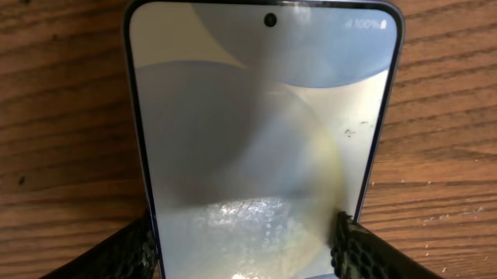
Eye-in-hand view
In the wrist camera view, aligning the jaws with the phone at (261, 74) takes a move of 0 centimeters to the right and 6 centimeters up.
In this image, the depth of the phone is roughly 8 centimeters.
